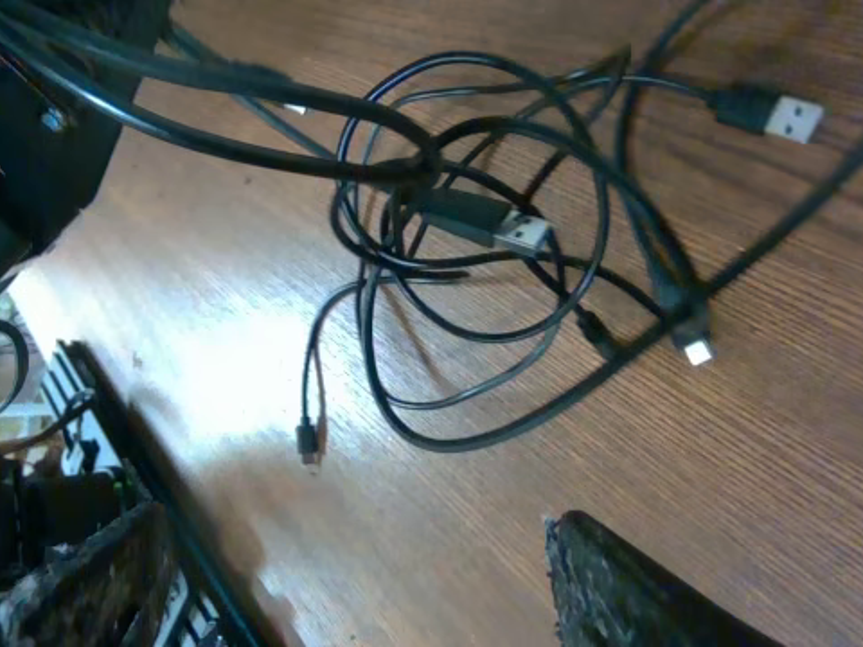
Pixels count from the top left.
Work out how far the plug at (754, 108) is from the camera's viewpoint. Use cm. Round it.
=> Roughly 20 cm
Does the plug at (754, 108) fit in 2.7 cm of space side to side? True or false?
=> True
